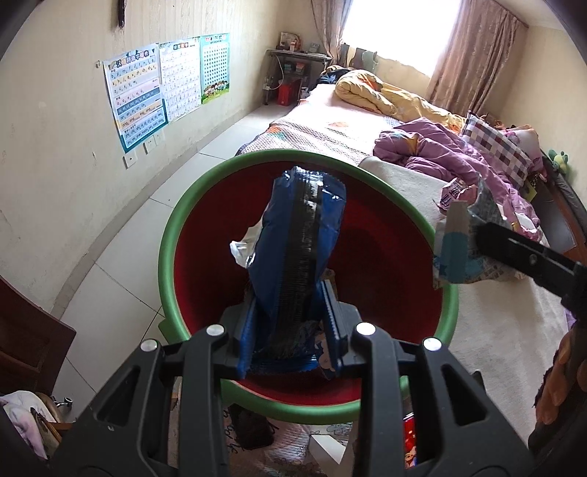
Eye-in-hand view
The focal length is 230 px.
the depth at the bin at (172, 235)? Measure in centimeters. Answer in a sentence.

Its depth is about 15.1 centimetres.

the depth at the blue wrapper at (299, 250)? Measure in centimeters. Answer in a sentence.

Its depth is about 10.5 centimetres.

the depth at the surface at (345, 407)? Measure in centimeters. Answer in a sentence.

Its depth is about 9.3 centimetres.

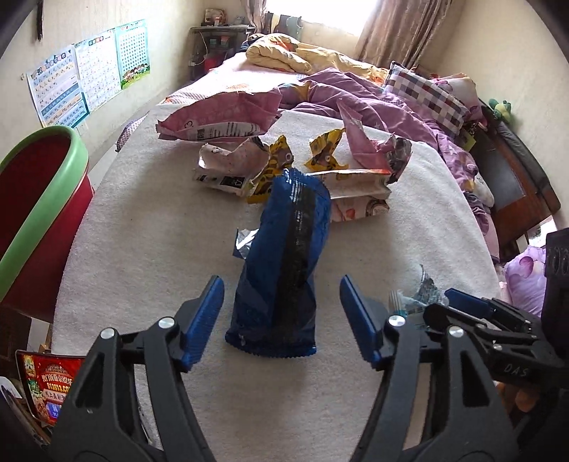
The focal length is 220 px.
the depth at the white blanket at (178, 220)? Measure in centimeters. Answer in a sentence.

Its depth is about 17.4 centimetres.

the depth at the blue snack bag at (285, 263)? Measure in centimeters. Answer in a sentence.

Its depth is about 10.9 centimetres.

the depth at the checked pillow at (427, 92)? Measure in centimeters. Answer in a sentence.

Its depth is about 111.6 centimetres.

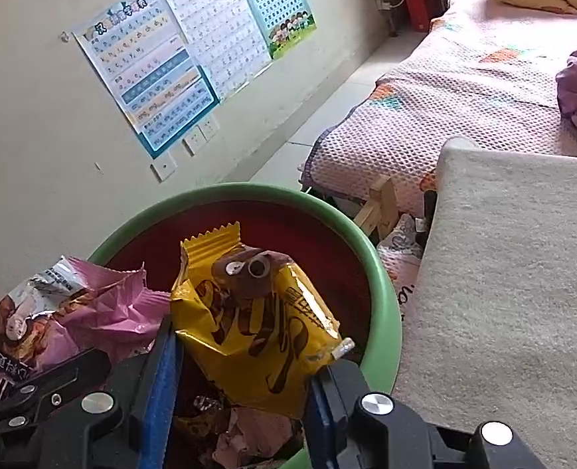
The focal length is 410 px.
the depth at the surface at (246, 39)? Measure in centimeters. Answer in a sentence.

Its depth is about 167.6 centimetres.

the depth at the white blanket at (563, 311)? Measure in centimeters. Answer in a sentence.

Its depth is about 20.7 centimetres.

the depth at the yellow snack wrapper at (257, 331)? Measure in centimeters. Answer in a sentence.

Its depth is about 10.1 centimetres.

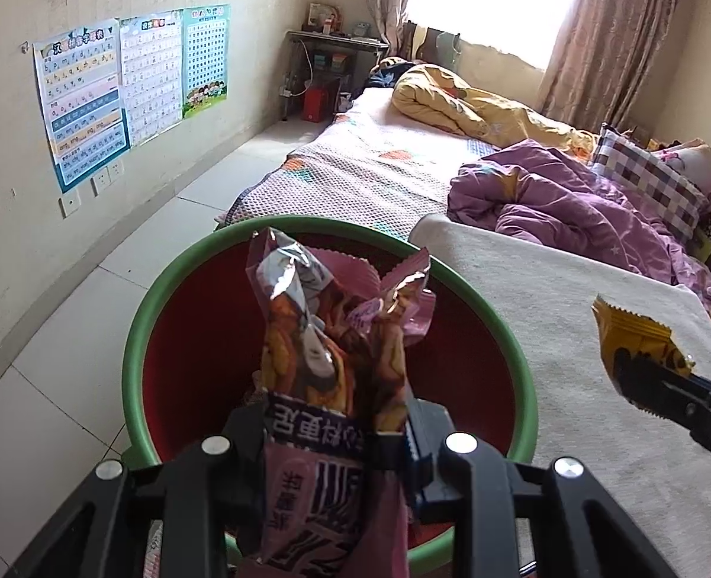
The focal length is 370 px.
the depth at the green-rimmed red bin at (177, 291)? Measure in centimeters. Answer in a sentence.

Its depth is about 21.3 centimetres.

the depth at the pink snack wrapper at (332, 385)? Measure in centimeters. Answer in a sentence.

Its depth is about 8.5 centimetres.

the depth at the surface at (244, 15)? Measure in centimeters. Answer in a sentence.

Its depth is about 158.5 centimetres.

